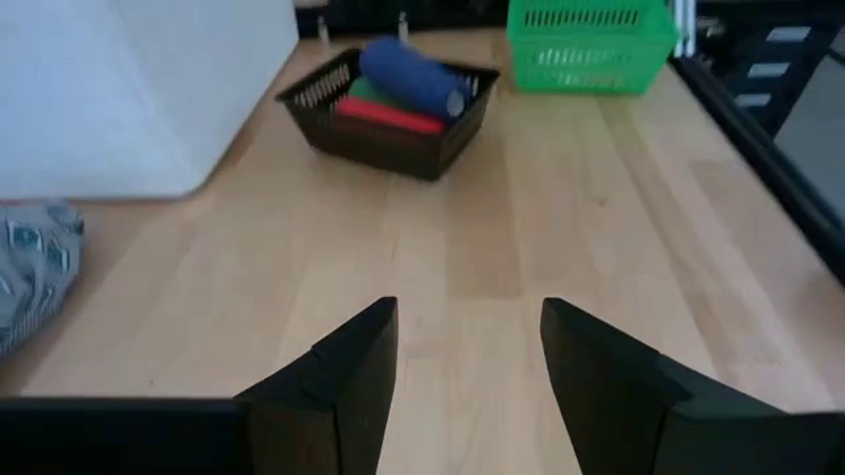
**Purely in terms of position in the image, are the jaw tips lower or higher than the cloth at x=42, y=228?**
lower

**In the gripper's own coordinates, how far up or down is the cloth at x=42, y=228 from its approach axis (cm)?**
down by 2.8

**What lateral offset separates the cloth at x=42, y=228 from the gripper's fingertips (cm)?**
left by 25.4

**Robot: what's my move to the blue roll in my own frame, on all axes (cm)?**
left by 2.2 / up by 6.2 / forward by 25.9

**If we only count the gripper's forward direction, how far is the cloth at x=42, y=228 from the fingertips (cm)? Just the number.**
15.8

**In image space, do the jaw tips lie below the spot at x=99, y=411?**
no

